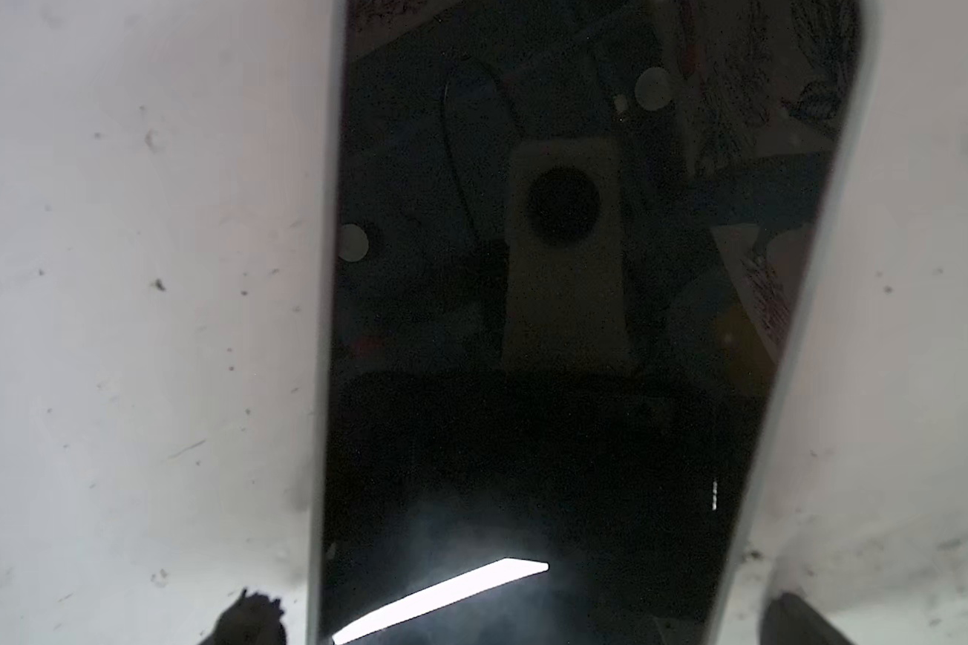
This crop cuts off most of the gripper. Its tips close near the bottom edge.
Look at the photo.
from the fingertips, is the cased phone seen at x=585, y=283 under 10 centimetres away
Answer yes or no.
Yes
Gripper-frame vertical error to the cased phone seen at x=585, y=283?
5.8 centimetres up
